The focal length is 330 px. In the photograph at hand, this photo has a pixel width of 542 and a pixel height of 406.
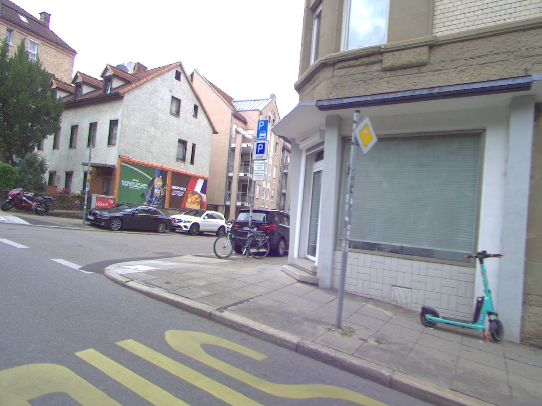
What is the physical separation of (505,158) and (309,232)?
425 cm

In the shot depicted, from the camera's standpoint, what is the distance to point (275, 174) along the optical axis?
39.6m

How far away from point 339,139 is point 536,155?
3157 mm

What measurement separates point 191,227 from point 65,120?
1268cm

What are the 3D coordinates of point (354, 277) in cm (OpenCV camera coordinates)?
(158, 136, 622)

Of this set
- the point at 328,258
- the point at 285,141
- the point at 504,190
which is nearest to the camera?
the point at 504,190

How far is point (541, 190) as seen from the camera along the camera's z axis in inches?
185

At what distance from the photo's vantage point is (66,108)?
80.4 feet

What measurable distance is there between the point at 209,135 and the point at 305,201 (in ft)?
67.6

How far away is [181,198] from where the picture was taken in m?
24.9

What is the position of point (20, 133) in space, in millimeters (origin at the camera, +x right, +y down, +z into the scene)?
(-13697, -3679, 19235)

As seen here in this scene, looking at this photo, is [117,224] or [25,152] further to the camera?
[25,152]

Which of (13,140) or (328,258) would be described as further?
(13,140)

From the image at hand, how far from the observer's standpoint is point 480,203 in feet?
17.2

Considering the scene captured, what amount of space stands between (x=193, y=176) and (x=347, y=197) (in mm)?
20765

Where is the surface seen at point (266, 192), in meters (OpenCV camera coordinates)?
(-0.43, -1.13, 37.52)

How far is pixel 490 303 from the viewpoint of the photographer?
15.0ft

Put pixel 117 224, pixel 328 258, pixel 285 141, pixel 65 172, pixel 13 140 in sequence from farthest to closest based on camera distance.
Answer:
1. pixel 65 172
2. pixel 13 140
3. pixel 117 224
4. pixel 285 141
5. pixel 328 258

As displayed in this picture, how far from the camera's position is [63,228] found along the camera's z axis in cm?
1460

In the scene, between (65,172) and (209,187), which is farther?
(209,187)

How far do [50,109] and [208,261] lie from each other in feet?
55.5

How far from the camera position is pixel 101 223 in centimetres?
1596

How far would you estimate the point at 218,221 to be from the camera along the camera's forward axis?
75.0 ft
